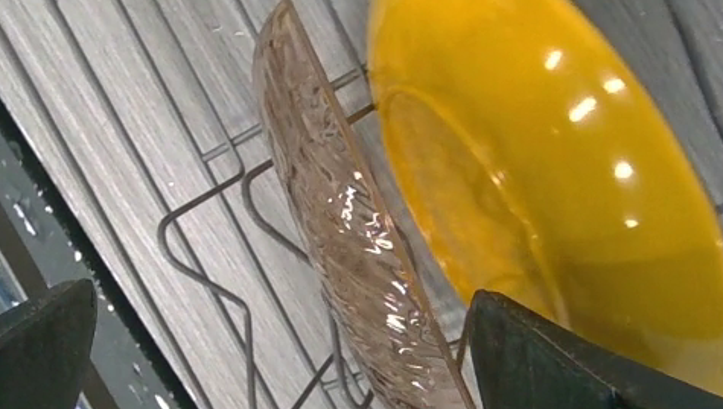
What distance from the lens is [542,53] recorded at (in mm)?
138

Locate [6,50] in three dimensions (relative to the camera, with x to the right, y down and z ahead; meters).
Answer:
(-0.168, -0.073, 0.297)

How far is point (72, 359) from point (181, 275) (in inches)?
7.08

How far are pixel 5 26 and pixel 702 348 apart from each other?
305 mm

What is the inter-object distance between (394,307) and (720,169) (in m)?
0.147

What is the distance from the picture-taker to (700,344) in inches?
5.29

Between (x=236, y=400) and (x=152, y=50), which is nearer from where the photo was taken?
(x=152, y=50)

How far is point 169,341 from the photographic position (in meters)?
0.318

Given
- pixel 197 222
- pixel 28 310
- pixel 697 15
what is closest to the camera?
pixel 28 310

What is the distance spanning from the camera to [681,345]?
13.6 centimetres

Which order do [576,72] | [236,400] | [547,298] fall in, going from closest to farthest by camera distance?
[576,72] → [547,298] → [236,400]

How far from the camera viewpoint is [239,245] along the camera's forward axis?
29.5 cm

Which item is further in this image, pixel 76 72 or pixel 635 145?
pixel 76 72

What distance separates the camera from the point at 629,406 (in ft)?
0.274

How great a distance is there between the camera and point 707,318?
0.433 ft

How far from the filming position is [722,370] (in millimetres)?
135

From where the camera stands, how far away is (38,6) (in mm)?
289

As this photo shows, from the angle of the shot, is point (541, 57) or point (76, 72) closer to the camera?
point (541, 57)

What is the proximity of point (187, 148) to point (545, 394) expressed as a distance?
0.712 feet

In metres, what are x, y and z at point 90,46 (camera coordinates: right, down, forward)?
(-0.122, -0.072, 0.287)

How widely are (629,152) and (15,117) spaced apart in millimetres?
283

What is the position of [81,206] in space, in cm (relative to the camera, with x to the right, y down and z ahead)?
(-13.8, 0.1, 31.1)

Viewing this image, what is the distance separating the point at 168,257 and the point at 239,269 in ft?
0.120
